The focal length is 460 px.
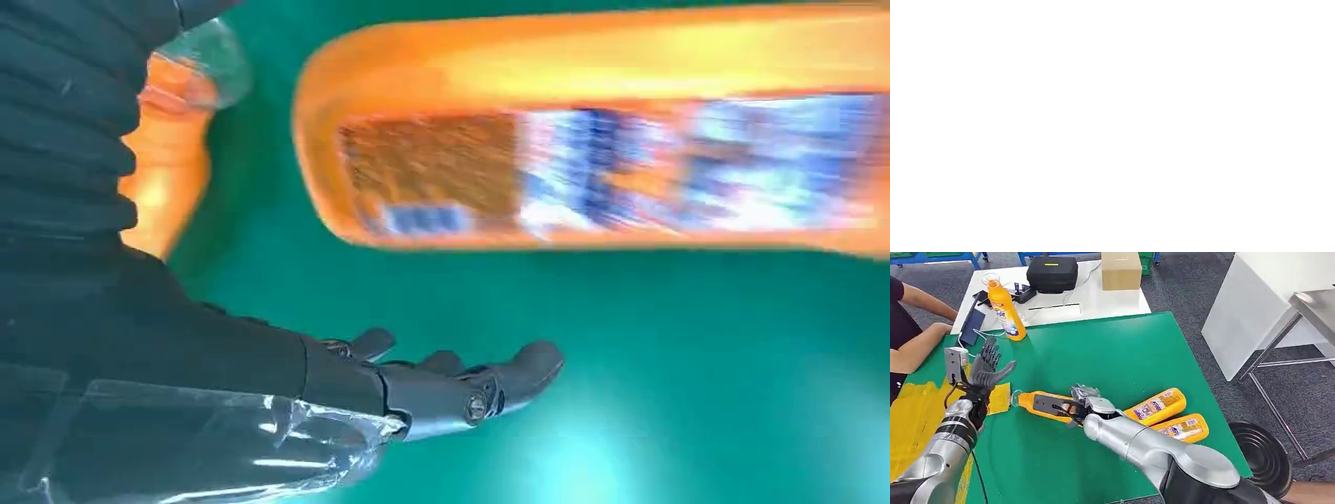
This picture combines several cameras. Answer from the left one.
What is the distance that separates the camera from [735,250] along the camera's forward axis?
0.810 ft

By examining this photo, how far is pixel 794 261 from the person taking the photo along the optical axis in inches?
9.61

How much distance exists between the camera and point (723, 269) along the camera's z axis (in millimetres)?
256

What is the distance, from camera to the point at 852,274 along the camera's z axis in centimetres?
24.2

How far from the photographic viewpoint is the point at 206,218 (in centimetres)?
31.9

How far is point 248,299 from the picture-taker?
0.359 m

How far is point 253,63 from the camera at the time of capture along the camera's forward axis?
0.243 m

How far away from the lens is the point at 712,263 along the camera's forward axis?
0.838ft

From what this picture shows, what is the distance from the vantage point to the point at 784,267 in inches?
9.75
